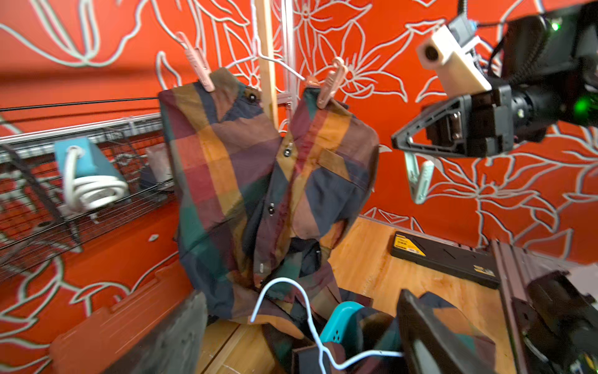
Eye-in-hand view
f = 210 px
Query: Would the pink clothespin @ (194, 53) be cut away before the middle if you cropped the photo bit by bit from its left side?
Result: yes
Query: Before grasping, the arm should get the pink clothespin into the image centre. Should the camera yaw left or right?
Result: left
